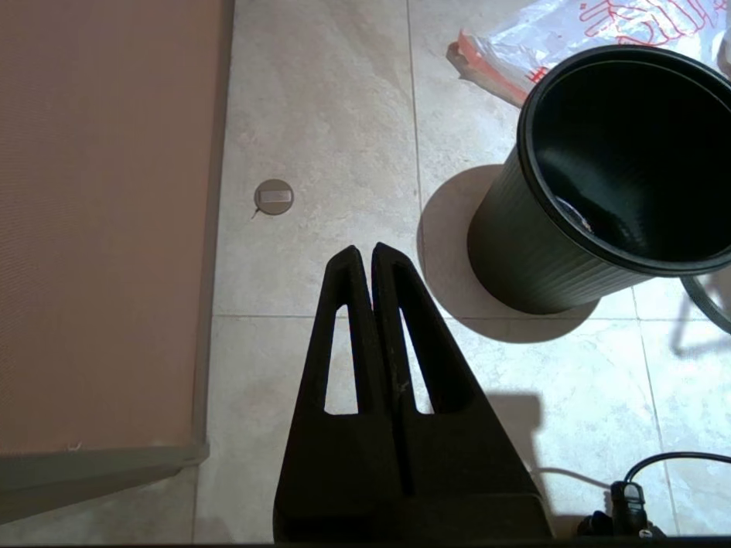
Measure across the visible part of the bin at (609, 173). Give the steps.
True size: about 23.9 cm
Opposite edges: (552, 68), (665, 276)
Size in pixels = sqrt((665 - 552)^2 + (276 - 68)^2) = 237 px
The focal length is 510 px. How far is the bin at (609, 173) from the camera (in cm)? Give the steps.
Depth = focal length * true size / size in pixels = 510 * 23.9 / 237 = 51.4 cm
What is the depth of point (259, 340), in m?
0.710
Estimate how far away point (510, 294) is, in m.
0.691
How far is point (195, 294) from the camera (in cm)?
63.6
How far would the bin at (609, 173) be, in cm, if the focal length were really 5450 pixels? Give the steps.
Depth = focal length * true size / size in pixels = 5450 * 23.9 / 237 = 549.6 cm
